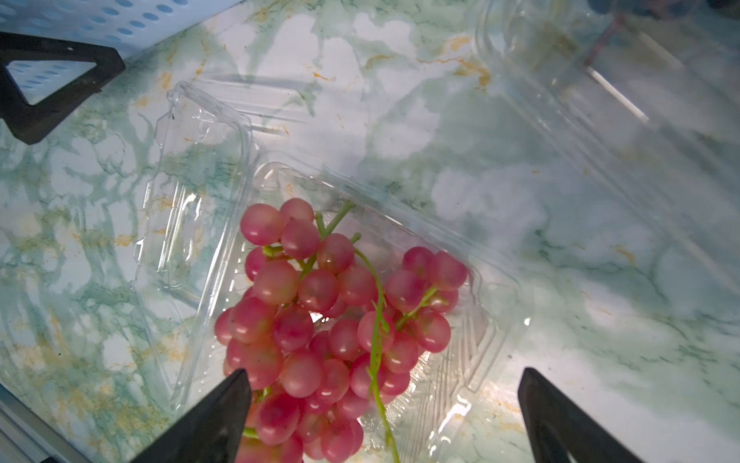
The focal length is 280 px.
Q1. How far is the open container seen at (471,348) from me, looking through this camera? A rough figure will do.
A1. 15 centimeters

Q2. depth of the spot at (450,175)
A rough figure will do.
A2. 15 centimeters

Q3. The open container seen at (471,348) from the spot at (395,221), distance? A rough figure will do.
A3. 8 centimeters

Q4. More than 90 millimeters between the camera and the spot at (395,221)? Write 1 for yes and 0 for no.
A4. 1

